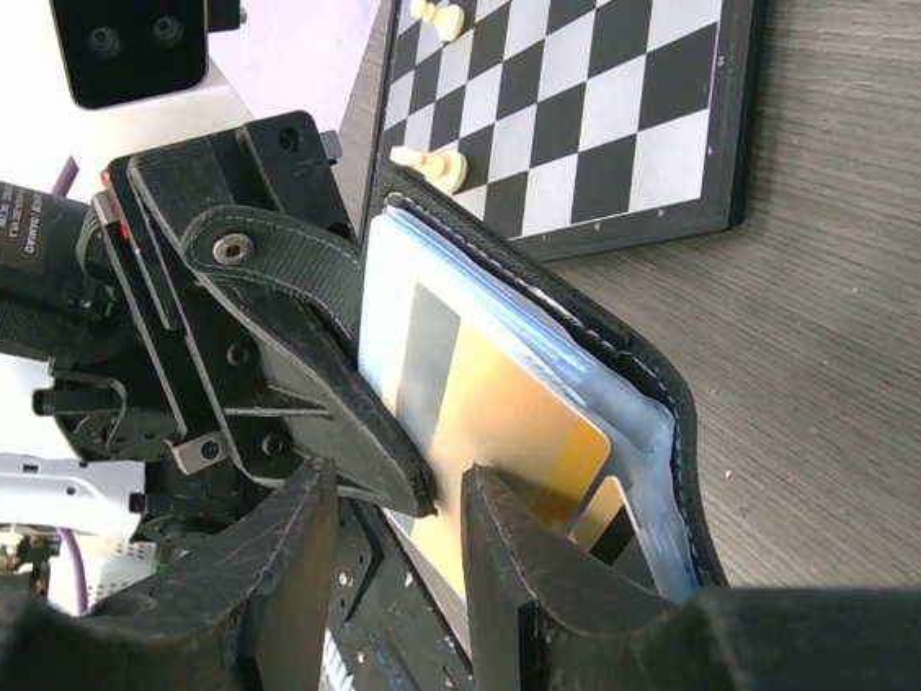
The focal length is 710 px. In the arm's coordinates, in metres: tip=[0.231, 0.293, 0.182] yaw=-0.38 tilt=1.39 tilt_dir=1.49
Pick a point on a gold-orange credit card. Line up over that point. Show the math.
Gold-orange credit card: pixel (482, 415)
Spot straight below the gripper: (829, 536)
Error right in the image ≈ 0.020 m (measured in the arm's xy plane; from this camera angle, the point appears left of the landing spot)
Error up in the image ≈ 0.009 m
Image right, in the arm's axes = (cos(yaw), sin(yaw)) = (cos(-0.38), sin(-0.38)) = (0.929, -0.371)
Image up, in the arm's axes = (-sin(yaw), cos(yaw)) = (0.371, 0.929)
Move = error right × image right + error up × image up = 0.020 × (0.929, -0.371) + 0.009 × (0.371, 0.929) = (0.022, 0.001) m
Goal = tip + move = (0.231, 0.293) + (0.022, 0.001) = (0.253, 0.294) m
Distance to move = √(0.022² + 0.001²) = 0.022 m
Lined up before the move (within 0.02 m)? 0.022 ≥ 0.02, so no
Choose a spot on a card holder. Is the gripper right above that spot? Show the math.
Card holder: pixel (598, 330)
Spot straight below the gripper: (829, 536)
Error right in the image ≈ 0.051 m (measured in the arm's xy plane; from this camera angle, the point appears left of the landing spot)
Error up in the image ≈ 0.016 m
Image right, in the arm's axes = (cos(yaw), sin(yaw)) = (cos(-0.38), sin(-0.38)) = (0.929, -0.371)
Image up, in the arm's axes = (-sin(yaw), cos(yaw)) = (0.371, 0.929)
Move = error right × image right + error up × image up = 0.051 × (0.929, -0.371) + 0.016 × (0.371, 0.929) = (0.053, -0.004) m
Goal = tip + move = (0.231, 0.293) + (0.053, -0.004) = (0.284, 0.289) m
Distance to move = √(0.053² + (-0.004)²) = 0.053 m
Lined up (within 0.02 m)? 0.053 ≥ 0.02, so no
